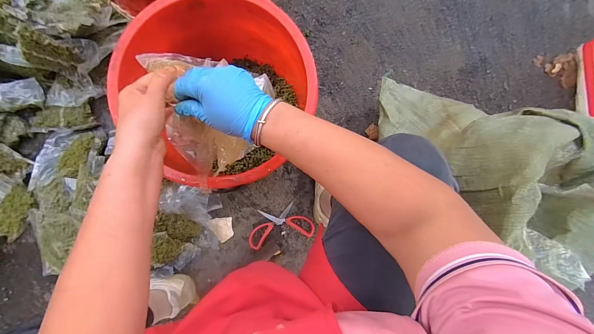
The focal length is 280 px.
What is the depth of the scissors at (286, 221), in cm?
79.6
